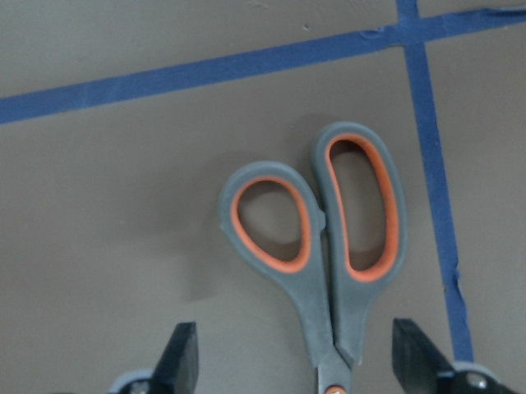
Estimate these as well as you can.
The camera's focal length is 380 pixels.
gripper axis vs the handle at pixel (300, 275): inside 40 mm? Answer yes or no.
Yes.
